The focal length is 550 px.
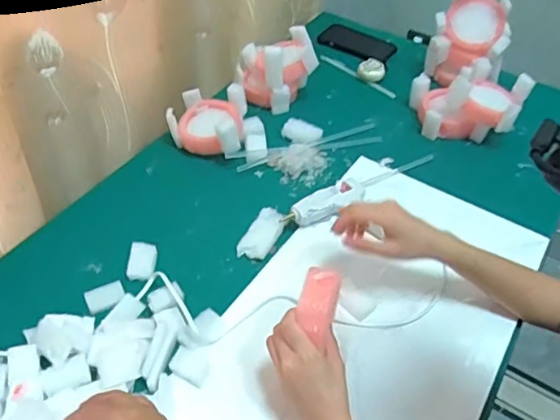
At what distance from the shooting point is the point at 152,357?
1.973 ft

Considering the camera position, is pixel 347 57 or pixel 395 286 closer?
pixel 395 286

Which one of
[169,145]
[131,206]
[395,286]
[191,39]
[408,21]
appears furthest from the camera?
[408,21]

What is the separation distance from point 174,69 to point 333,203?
1.454ft

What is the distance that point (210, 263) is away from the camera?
0.724 meters

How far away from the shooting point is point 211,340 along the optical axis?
2.064 feet

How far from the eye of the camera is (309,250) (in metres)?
0.693

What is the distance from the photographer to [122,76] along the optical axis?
857mm

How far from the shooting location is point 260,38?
1115mm

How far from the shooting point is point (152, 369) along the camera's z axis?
593mm

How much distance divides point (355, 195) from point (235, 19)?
47.2cm

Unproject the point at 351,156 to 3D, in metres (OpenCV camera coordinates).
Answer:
(0.115, -0.086, 0.899)

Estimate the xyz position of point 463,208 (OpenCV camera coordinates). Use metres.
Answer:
(0.273, -0.002, 0.829)

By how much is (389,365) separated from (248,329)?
165mm

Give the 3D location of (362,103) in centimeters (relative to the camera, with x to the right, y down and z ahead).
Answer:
(15.1, -19.6, 101.8)

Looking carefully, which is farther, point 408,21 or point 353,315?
point 408,21

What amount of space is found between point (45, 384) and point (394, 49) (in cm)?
89.7

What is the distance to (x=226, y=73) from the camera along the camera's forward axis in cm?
110.6

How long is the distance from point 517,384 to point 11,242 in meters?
1.298

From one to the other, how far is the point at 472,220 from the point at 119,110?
57.3 cm

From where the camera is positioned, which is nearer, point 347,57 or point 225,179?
point 225,179

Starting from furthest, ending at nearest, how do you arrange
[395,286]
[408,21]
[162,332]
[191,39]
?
[408,21], [191,39], [395,286], [162,332]

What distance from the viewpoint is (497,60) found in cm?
100.0
